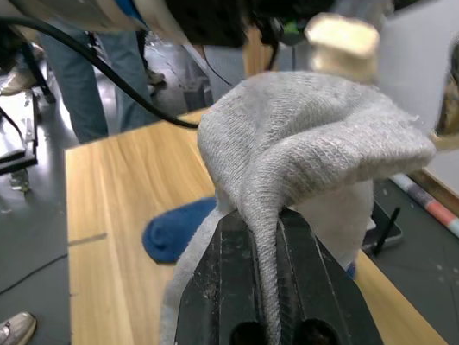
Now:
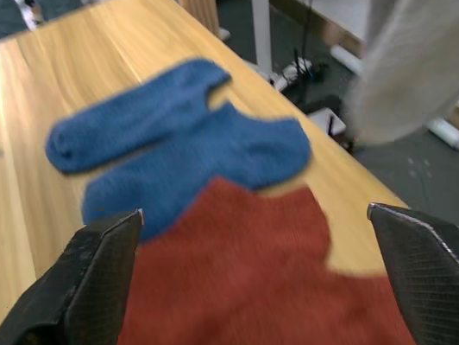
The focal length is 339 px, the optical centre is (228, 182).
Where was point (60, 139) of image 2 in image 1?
[157, 233]
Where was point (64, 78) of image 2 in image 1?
[155, 178]
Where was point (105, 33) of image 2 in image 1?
[188, 143]
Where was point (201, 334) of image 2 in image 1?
out of view
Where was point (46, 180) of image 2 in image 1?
[141, 265]
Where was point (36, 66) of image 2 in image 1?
[133, 164]
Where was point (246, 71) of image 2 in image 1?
hidden
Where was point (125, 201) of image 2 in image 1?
hidden
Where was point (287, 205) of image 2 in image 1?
hidden
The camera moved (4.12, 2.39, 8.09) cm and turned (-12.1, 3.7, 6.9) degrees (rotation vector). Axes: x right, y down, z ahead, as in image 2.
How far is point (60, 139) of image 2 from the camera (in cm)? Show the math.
Match in image 1: (157, 233)
Lens distortion: small
Corrected for the turn = (157, 233) rotated by (12.1, -3.7, -6.9) degrees = (137, 171)
Shift in x = 137 - 60 = 77 px
Pixels from centre = 137 - 228 = -91 px
Depth = (focal length * move right - pixels from centre * move ahead) / shift = (339 * 4.12 - (-91) * 8.09) / 77 = (1396.68 - (-736.19)) / 77 = 2132.87 / 77 = 27.7 cm
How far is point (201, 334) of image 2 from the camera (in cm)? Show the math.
Match in image 1: out of view, so can't triangulate
Estimated depth: about 17.4 cm
